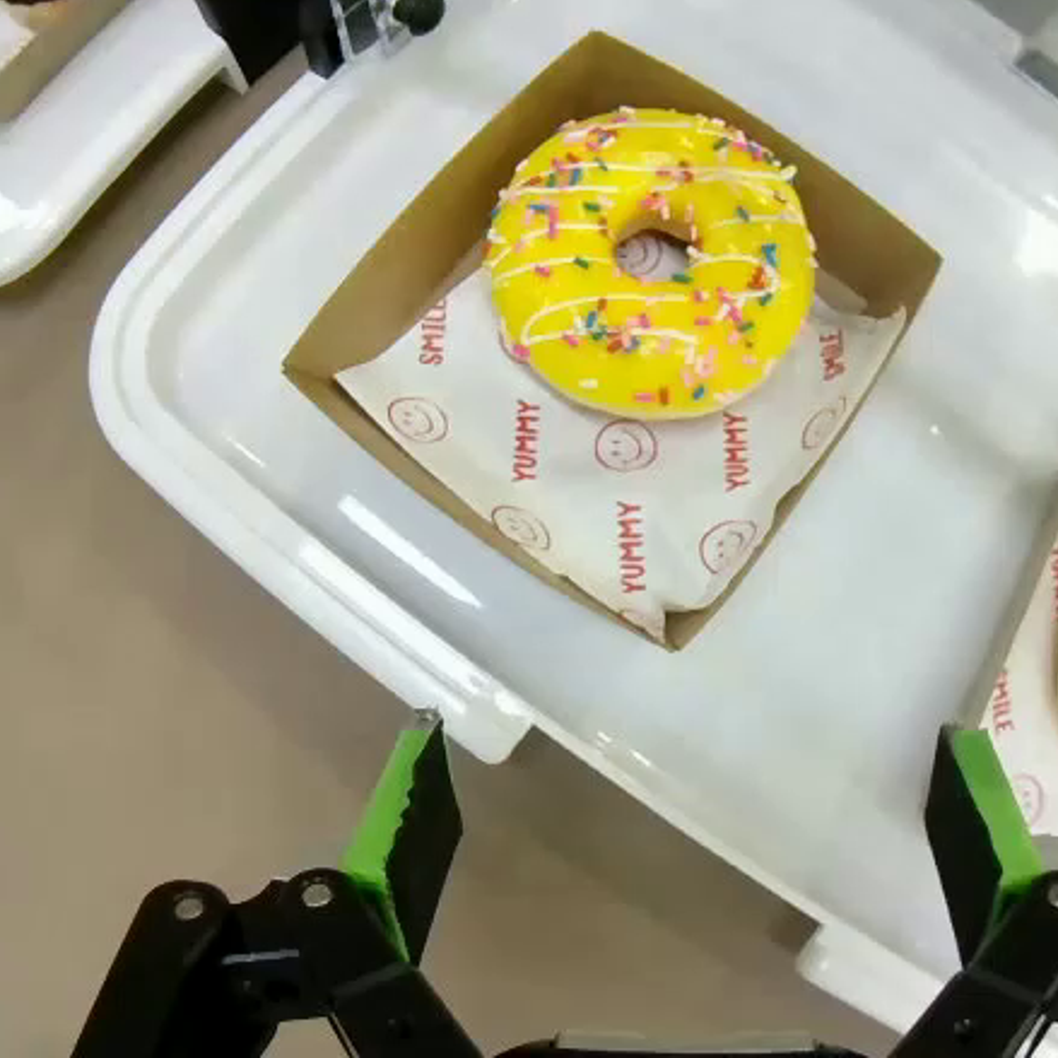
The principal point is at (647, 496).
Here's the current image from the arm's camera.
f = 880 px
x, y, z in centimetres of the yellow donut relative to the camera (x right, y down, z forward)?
[0.7, -3.9, 22.5]
